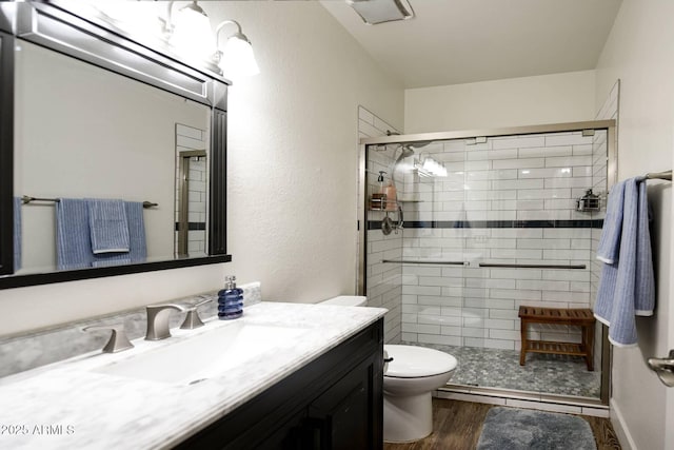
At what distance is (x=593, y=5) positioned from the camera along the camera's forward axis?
2.65 meters

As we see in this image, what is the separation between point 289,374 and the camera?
3.62 feet

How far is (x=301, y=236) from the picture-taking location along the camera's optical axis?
95.8 inches

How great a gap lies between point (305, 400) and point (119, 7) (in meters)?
1.18

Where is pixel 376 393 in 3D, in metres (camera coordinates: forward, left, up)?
(1.78, -0.15, -0.63)

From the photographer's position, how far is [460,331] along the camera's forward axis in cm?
336

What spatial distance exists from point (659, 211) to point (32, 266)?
2200 mm

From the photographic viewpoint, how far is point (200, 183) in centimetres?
168

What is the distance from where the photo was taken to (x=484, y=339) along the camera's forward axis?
335 cm

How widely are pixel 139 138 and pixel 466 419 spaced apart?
7.90ft

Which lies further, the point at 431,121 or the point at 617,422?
the point at 431,121

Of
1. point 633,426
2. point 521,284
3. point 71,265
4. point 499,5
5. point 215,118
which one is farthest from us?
point 521,284

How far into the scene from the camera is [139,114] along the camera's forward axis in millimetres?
1420

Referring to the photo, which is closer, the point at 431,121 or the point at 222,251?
the point at 222,251

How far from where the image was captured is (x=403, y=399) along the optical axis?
255cm

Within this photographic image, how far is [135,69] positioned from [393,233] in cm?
231

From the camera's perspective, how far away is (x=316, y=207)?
2615mm

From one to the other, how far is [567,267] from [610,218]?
1.03 meters

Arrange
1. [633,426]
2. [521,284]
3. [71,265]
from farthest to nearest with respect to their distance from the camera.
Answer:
[521,284] > [633,426] > [71,265]

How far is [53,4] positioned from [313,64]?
5.01 ft

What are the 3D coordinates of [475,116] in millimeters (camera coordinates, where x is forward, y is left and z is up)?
(4121, -1203, 942)

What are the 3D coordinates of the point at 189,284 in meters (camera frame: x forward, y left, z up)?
(1.65, 0.51, -0.21)
